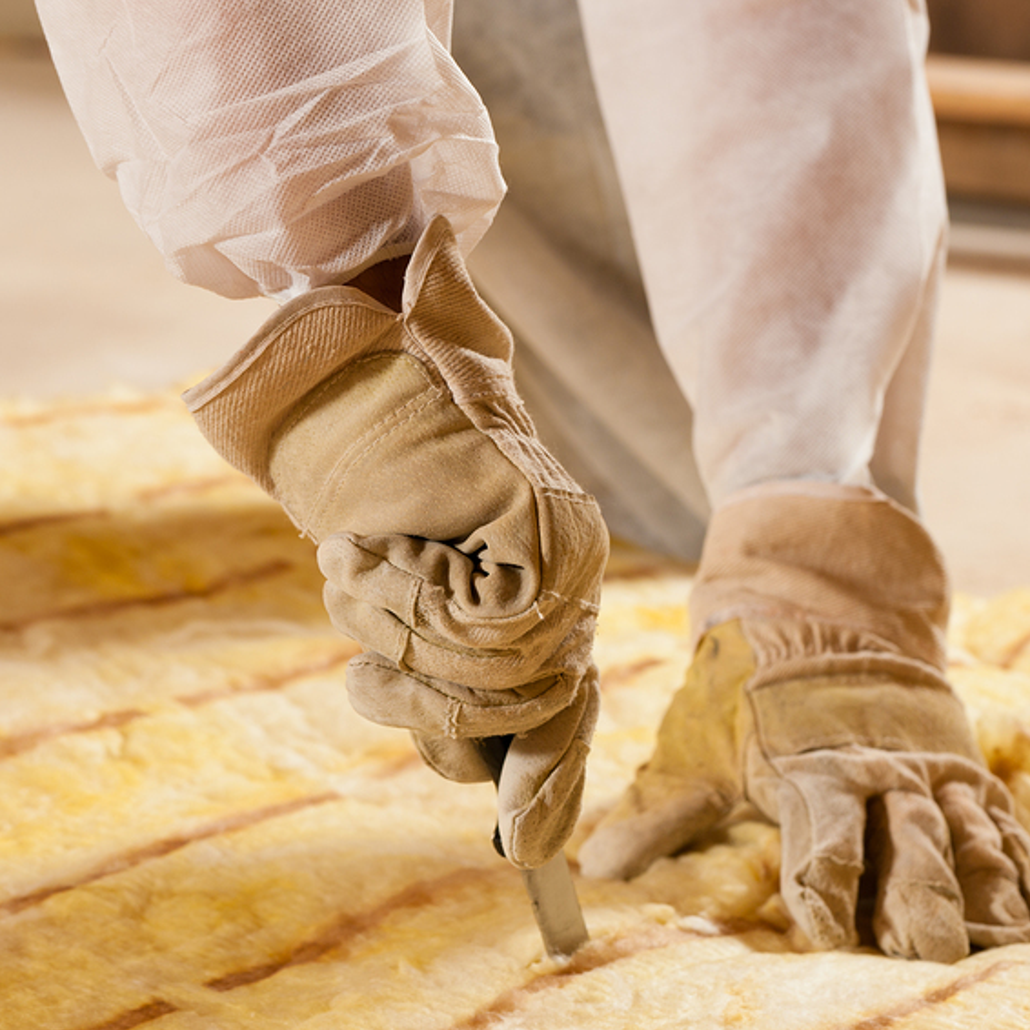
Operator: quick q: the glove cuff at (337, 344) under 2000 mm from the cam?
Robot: yes
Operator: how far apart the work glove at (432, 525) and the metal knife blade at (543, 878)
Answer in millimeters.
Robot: 172 mm
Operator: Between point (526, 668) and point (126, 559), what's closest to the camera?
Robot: Going with point (526, 668).
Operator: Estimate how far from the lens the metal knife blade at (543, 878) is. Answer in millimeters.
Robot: 908 mm.
